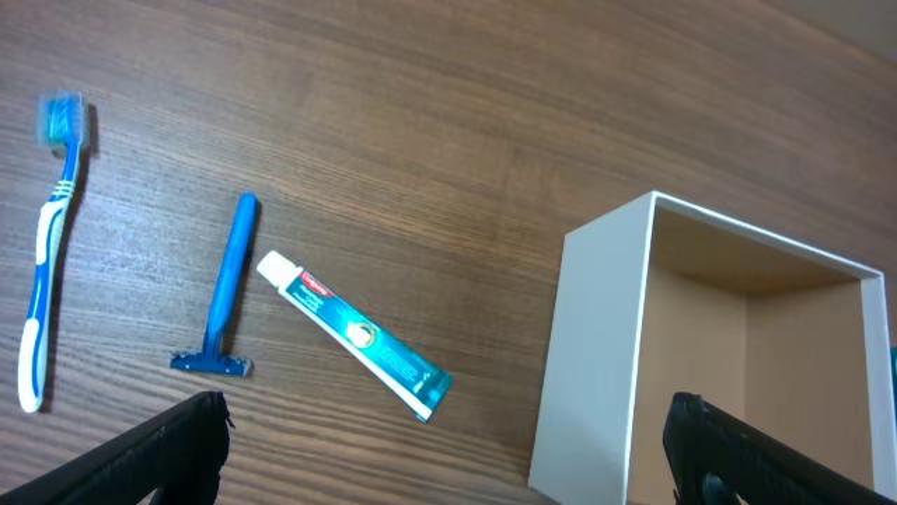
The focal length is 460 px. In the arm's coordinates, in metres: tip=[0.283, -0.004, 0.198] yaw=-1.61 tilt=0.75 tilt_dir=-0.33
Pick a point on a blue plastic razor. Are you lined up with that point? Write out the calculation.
Blue plastic razor: pixel (194, 362)
Where the gripper would land if it went straight down: (360, 386)
Gap right in the picture ≈ -0.097 m
Gap up in the picture ≈ 0.013 m
Picture right, in the arm's axes = (cos(yaw), sin(yaw)) = (cos(-1.61), sin(-1.61)) = (-0.039, -0.999)
Picture up, in the arm's axes = (-sin(yaw), cos(yaw)) = (0.999, -0.039)
Move = gap right × picture right + gap up × picture up = -0.097 × (-0.039, -0.999) + 0.013 × (0.999, -0.039) = (0.017, 0.096) m
New position = tip + move = (0.283, -0.004) + (0.017, 0.096) = (0.300, 0.092) m
Distance to move = √(0.017² + 0.096²) = 0.097 m
Lined up (within 0.02 m)? 0.097 ≥ 0.02, so no
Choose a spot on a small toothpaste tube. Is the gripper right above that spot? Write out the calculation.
Small toothpaste tube: pixel (415, 379)
Where the gripper would land if it went straight down: (360, 386)
Gap right in the picture ≈ 0.035 m
Gap up in the picture ≈ 0.005 m
Picture right, in the arm's axes = (cos(yaw), sin(yaw)) = (cos(-1.61), sin(-1.61)) = (-0.039, -0.999)
Picture up, in the arm's axes = (-sin(yaw), cos(yaw)) = (0.999, -0.039)
Move = gap right × picture right + gap up × picture up = 0.035 × (-0.039, -0.999) + 0.005 × (0.999, -0.039) = (0.004, -0.035) m
New position = tip + move = (0.283, -0.004) + (0.004, -0.035) = (0.287, -0.039) m
Distance to move = √(0.004² + (-0.035)²) = 0.035 m
Lined up (within 0.02 m)? 0.035 ≥ 0.02, so no
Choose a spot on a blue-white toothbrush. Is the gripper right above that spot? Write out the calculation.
Blue-white toothbrush: pixel (63, 124)
Where the gripper would land if it went straight down: (360, 386)
Gap right in the picture ≈ -0.185 m
Gap up in the picture ≈ 0.150 m
Picture right, in the arm's axes = (cos(yaw), sin(yaw)) = (cos(-1.61), sin(-1.61)) = (-0.039, -0.999)
Picture up, in the arm's axes = (-sin(yaw), cos(yaw)) = (0.999, -0.039)
Move = gap right × picture right + gap up × picture up = -0.185 × (-0.039, -0.999) + 0.150 × (0.999, -0.039) = (0.157, 0.179) m
New position = tip + move = (0.283, -0.004) + (0.157, 0.179) = (0.440, 0.175) m
Distance to move = √(0.157² + 0.179²) = 0.238 m
Lined up (within 0.02 m)? 0.238 ≥ 0.02, so no
